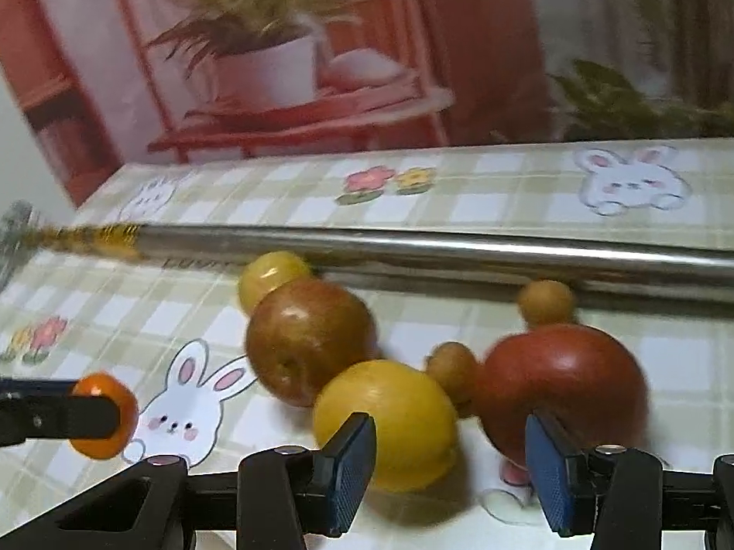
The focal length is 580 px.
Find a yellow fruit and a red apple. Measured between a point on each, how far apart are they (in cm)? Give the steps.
Yellow fruit: at (391, 419), depth ≈ 22.5 cm
Red apple: at (565, 387), depth ≈ 21.0 cm
Gap in the image plane ≈ 6.8 cm
Depth gap = 22.5 − 21.0 = 1.5 cm
Straight-line distance = √(gap in the image plane² + depth gap²) = √(6.8² + 1.5²) = 7.0 cm
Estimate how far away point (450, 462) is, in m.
0.233
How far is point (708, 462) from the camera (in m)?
0.223
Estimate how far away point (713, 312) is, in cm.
28.1
